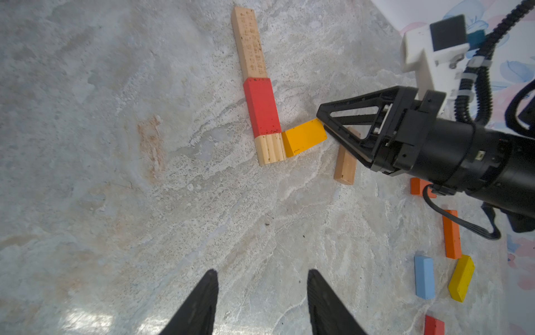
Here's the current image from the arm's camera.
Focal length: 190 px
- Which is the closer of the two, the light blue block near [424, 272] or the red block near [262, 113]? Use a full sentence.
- Comparing how far the light blue block near [424, 272] and the red block near [262, 113] are from the camera, the nearer is the red block.
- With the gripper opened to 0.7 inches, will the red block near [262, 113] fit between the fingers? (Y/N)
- N
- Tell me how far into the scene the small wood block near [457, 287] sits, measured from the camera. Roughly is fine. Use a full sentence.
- The picture puts the small wood block near [457, 287] at a depth of 14 inches.
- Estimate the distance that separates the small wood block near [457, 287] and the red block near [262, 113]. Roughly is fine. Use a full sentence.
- Between the small wood block near [457, 287] and the red block near [262, 113], the distance is 19 inches.
